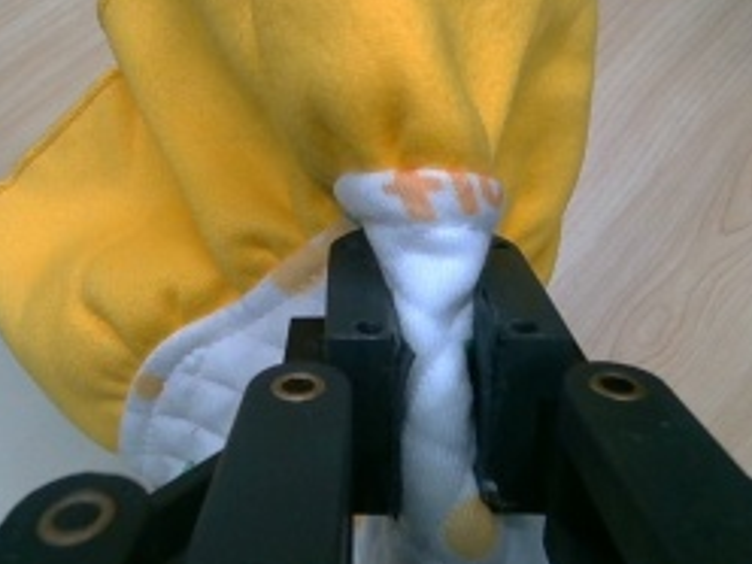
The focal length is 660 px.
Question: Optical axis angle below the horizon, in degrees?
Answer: About 69°

